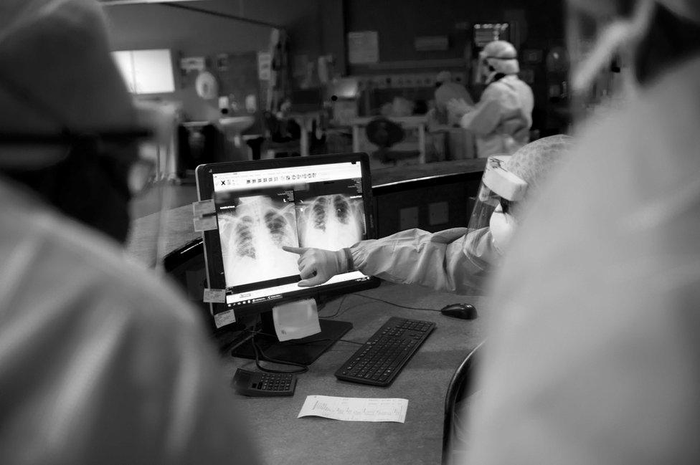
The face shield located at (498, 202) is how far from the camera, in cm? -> approx. 192.2 cm
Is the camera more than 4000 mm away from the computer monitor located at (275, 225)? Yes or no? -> no
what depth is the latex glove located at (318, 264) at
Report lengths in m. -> approx. 2.019 m
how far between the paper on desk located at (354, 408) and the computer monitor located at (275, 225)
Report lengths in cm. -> approx. 48.0 cm
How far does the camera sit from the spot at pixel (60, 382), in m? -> approx. 0.951 m
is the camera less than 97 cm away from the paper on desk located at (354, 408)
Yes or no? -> no
